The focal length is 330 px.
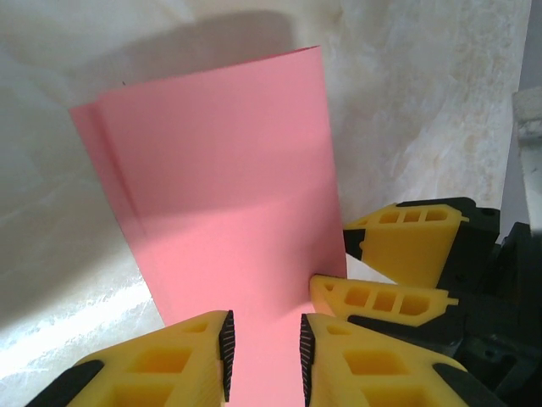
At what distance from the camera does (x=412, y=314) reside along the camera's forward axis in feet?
0.423

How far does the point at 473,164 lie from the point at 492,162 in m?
0.073

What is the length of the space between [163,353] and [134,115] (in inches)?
2.66

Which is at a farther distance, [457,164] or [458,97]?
[457,164]

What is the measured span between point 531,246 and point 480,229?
19 millimetres

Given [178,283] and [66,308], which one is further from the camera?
[178,283]

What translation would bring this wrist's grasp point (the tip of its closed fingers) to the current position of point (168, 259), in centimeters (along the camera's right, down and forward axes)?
(-3.6, -1.5, 2.7)

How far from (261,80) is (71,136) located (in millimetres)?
63

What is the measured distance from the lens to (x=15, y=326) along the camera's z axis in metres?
0.093

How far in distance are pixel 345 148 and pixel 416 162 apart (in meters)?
0.096

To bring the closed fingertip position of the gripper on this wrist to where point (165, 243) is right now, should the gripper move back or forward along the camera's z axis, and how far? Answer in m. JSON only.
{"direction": "forward", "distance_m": 0.024}

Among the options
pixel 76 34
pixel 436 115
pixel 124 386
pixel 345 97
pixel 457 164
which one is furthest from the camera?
pixel 457 164

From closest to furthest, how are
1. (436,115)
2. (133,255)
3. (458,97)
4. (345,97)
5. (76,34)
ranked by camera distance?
(76,34), (133,255), (345,97), (436,115), (458,97)

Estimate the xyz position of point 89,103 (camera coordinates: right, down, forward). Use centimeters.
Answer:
(-5.1, -3.0, 9.5)

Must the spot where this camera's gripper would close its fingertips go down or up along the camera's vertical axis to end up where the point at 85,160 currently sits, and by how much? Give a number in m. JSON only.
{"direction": "up", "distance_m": 0.048}

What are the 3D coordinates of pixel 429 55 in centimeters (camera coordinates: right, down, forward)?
(11.7, -10.7, 23.5)

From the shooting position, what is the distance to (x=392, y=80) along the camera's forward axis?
206 millimetres

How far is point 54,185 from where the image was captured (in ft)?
0.305

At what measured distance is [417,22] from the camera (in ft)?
0.703

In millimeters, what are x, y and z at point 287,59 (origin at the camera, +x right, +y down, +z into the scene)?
(8, -53, 121)

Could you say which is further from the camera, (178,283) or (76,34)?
(178,283)

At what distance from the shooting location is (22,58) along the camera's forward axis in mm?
83

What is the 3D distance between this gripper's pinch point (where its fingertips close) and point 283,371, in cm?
8.4

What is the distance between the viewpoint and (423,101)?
0.791 feet

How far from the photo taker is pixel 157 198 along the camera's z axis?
0.367ft

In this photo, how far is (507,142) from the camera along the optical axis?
1.422 feet

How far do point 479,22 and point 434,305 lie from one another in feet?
0.941
